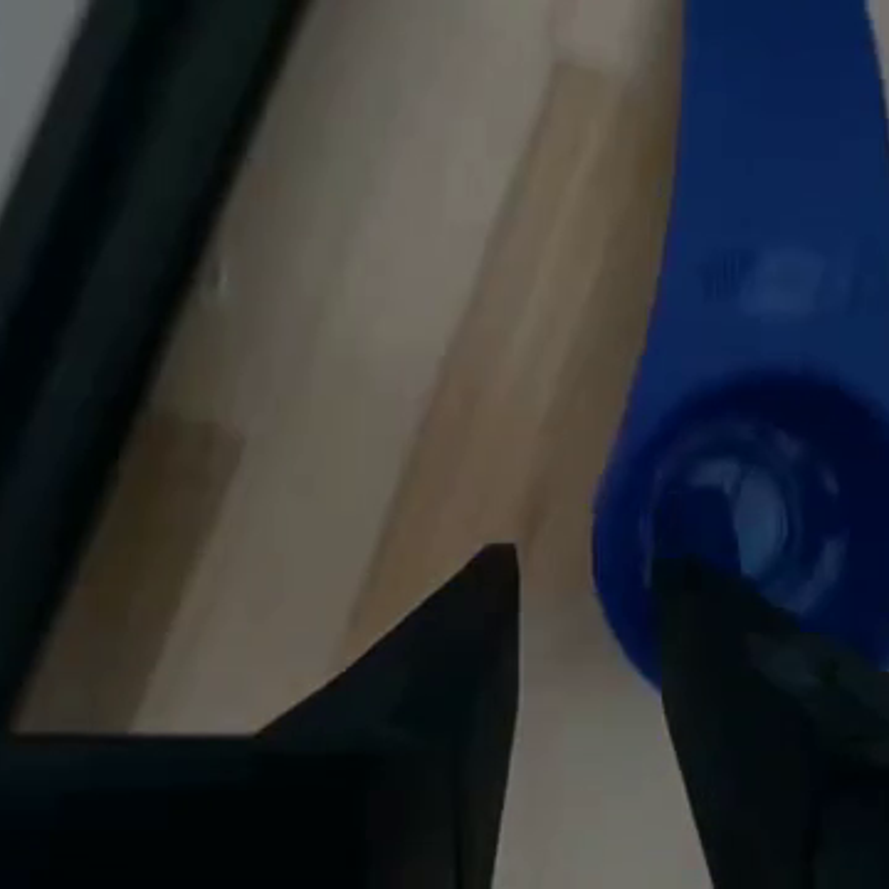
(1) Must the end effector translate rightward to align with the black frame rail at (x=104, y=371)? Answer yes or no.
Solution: No.
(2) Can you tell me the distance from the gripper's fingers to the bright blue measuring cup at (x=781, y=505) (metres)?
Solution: Roughly 0.03m.
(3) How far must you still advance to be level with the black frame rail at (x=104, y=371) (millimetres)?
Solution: Roughly 13mm.
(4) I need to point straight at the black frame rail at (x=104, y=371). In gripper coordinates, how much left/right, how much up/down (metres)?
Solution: 0.07m to the left, 0.03m up.
